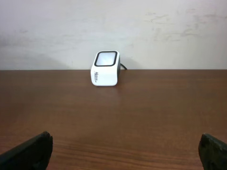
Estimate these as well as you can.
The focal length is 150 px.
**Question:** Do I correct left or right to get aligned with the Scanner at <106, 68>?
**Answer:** left

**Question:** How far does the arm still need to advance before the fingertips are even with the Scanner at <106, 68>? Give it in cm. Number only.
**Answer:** 40.8

